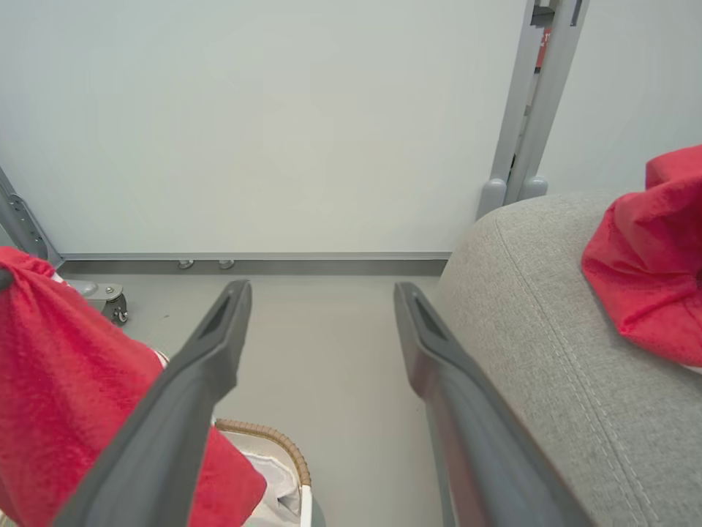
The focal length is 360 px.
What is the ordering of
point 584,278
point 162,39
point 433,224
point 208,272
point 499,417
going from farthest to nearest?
1. point 208,272
2. point 433,224
3. point 162,39
4. point 584,278
5. point 499,417

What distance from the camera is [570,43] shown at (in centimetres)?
52.8

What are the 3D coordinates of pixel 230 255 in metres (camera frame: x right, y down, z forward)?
(-0.264, -0.016, 0.765)

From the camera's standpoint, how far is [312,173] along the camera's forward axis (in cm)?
64.6

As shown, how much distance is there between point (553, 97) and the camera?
57.2 cm

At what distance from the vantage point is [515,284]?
314 mm

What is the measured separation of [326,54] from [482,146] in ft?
0.95

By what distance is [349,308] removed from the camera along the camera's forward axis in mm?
733

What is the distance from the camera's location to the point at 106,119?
0.58 meters

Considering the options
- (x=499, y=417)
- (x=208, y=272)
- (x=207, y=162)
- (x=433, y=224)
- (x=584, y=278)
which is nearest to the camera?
(x=499, y=417)

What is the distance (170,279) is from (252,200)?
1.050 ft

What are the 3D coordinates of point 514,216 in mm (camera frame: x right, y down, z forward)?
(163, -47, 379)

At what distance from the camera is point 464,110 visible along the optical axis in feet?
1.91

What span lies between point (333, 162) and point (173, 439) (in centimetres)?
61.1

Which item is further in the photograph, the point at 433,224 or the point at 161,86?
the point at 433,224

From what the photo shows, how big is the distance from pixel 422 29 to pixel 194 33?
33.4cm

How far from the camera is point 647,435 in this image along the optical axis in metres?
0.20

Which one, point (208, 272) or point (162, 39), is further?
point (208, 272)

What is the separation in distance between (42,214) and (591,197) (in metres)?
0.97

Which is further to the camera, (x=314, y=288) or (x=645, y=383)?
(x=314, y=288)

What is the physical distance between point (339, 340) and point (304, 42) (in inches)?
19.47

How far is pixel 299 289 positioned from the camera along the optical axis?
2.565ft

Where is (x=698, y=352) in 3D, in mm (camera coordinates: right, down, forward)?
(182, 47, 201)
